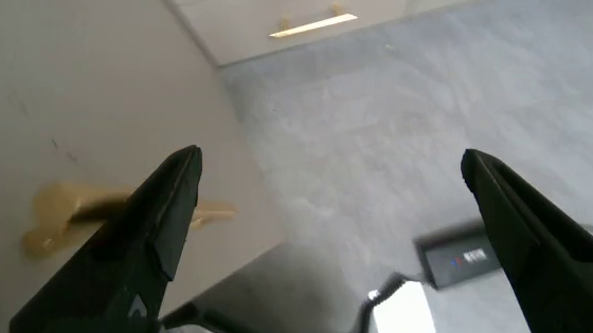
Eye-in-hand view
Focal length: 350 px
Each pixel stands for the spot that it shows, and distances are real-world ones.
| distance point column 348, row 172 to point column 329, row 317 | 329 millimeters. |
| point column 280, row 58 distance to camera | 866 millimeters. |
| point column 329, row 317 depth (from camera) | 769 millimeters. |
